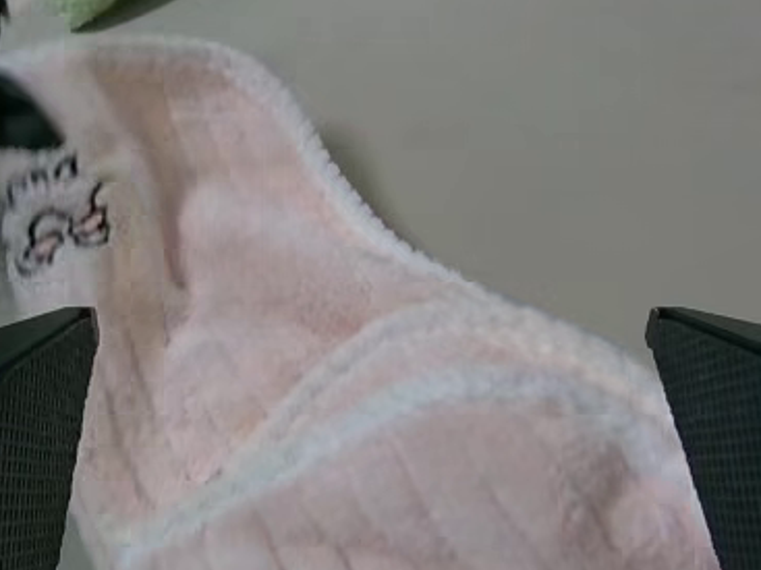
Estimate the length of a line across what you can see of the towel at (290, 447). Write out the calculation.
Actual size ≈ 12.3 cm
Edges: (82, 528), (584, 334)
Size in the image = √((584 - 82)² + (528 - 334)²) = 538 px
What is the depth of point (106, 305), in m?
0.243
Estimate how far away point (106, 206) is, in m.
0.267
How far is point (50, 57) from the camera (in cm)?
30.3
